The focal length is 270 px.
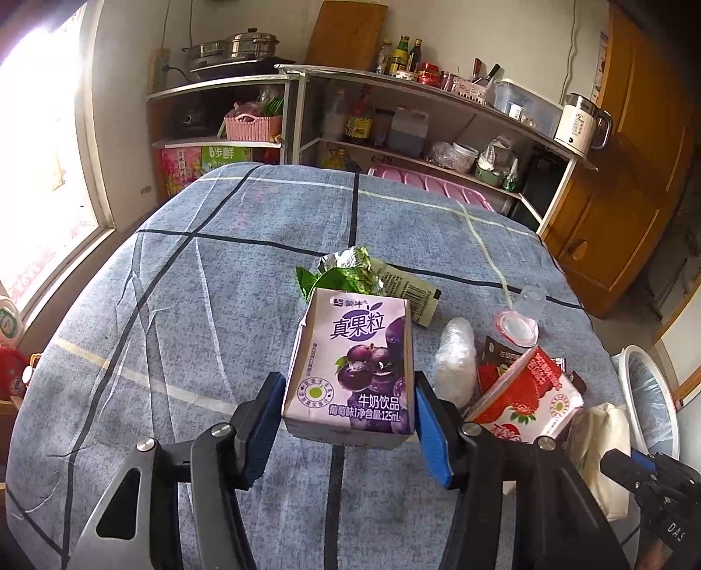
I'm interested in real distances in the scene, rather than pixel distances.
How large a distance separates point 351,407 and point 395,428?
0.02 metres

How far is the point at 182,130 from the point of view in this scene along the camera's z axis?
2.758 feet

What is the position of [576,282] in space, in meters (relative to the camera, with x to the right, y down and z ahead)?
(1.227, -0.133, 1.053)

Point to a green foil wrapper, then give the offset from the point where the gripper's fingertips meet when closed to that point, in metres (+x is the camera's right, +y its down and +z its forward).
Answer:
[346,272], offset (0.000, -0.058, 0.052)

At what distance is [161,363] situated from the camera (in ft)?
0.47

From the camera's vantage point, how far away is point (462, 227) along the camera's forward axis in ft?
1.11

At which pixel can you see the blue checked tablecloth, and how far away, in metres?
(197, 307), 0.179 metres

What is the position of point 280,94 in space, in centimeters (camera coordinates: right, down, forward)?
(-23.8, -75.0, 71.1)

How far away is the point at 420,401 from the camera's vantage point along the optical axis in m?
0.10

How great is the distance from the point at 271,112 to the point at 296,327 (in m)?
0.93

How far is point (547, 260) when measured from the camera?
0.33 m

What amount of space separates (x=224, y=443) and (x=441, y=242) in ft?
0.96

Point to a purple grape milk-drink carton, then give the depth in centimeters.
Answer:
(355, 364), 10.8 centimeters

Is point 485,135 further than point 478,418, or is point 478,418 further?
point 485,135

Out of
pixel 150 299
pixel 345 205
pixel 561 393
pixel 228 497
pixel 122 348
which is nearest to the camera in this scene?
pixel 228 497

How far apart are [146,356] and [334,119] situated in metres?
1.17

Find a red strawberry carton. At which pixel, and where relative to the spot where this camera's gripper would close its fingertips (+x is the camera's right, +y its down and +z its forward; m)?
(526, 395), offset (0.097, 0.013, -0.014)

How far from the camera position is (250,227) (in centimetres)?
25.9

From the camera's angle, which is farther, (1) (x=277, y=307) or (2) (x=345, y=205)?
(2) (x=345, y=205)

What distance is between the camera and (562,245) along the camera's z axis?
3.175 ft

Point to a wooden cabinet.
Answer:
(635, 176)

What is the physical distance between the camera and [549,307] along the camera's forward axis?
249mm
